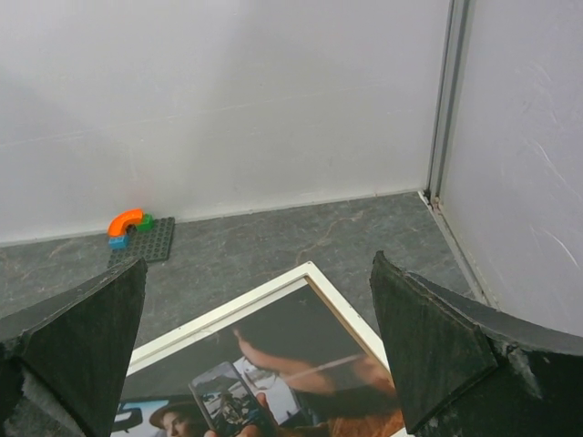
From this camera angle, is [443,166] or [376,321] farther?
[443,166]

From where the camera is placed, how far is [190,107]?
0.73 meters

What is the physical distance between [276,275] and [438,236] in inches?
12.05

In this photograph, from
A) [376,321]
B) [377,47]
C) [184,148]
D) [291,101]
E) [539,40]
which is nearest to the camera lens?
[539,40]

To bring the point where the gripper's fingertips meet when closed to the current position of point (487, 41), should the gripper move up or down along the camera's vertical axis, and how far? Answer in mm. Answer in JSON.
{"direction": "up", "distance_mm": 275}

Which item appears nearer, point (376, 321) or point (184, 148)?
point (376, 321)

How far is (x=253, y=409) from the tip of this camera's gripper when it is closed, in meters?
0.46

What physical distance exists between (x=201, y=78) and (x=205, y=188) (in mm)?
239

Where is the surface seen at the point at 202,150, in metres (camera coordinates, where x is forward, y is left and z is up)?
(0.788, 0.181, 0.138)

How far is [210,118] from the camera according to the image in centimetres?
74.7

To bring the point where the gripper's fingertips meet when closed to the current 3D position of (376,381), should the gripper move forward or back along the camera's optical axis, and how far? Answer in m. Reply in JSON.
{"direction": "forward", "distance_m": 0.401}

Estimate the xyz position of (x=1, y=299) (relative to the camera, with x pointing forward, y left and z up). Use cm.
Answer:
(75.1, 59.0, -16.6)

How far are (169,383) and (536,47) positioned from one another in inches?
25.96

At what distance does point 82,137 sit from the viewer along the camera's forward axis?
75.4 cm

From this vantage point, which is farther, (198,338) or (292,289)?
(292,289)

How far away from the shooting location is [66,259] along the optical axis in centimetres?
81.8

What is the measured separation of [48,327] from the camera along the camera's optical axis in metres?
0.08

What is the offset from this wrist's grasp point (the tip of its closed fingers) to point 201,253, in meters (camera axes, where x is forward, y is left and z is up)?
(0.631, 0.168, -0.053)

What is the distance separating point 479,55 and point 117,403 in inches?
26.88

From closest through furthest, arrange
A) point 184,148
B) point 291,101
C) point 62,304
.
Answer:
point 62,304 < point 291,101 < point 184,148

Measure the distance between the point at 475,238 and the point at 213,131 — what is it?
1.702 ft

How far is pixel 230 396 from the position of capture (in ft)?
1.82

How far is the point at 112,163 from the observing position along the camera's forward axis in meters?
0.79

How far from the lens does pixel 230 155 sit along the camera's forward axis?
79.8 cm

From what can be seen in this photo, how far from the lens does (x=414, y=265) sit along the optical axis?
698 mm

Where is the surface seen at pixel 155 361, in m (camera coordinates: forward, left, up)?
(0.607, 0.216, -0.228)

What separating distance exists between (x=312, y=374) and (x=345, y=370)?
4.7cm
